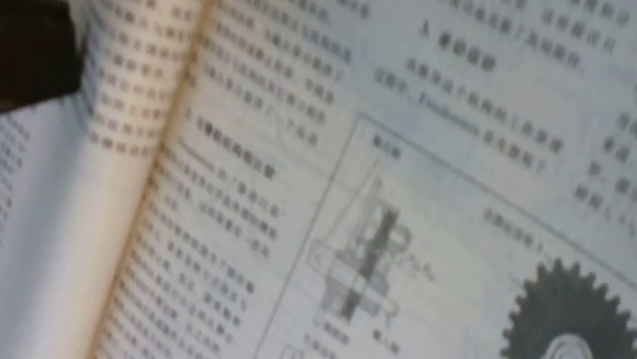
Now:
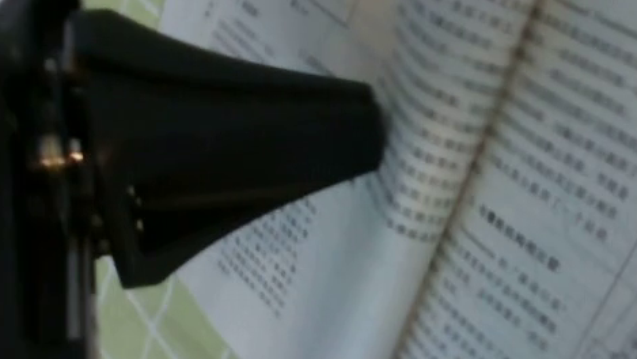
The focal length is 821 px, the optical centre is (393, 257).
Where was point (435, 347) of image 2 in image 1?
[159, 266]
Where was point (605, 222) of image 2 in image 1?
[315, 127]
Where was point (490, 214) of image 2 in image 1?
[208, 125]
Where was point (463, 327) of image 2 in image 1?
[187, 242]
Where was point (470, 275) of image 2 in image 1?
[191, 189]
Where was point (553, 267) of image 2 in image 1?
[269, 174]
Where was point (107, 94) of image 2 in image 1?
out of view
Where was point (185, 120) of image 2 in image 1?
out of view
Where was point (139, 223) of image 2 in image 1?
out of view
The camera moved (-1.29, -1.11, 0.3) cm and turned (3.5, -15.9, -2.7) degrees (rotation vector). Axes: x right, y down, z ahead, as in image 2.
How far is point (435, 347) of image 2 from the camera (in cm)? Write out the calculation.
Same point in image 1: (159, 266)
Lens distortion: small
Corrected for the turn = (159, 266) rotated by (-3.5, 15.9, 2.7) degrees = (391, 310)
Disparity in x = 391 - 435 = -44 px
Pixels from centre = 391 - 393 = -2 px
Depth = (focal length * move right - pixels from centre * move ahead) / disparity = (821 * (-1.29) - (-2) * 0.3) / (-44) = (-1059.09 - (-0.6)) / (-44) = -1058.49 / (-44) = 24.1 cm
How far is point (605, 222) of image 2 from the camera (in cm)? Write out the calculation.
Same point in image 1: (315, 127)
Lens distortion: small
Corrected for the turn = (315, 127) rotated by (-3.5, 15.9, 2.7) degrees = (550, 179)
Disparity in x = 550 - 605 = -55 px
Pixels from centre = 550 - 393 = 157 px
Depth = (focal length * move right - pixels from centre * move ahead) / disparity = (821 * (-1.29) - 157 * 0.3) / (-55) = (-1059.09 - 47.1) / (-55) = -1106.19 / (-55) = 20.1 cm
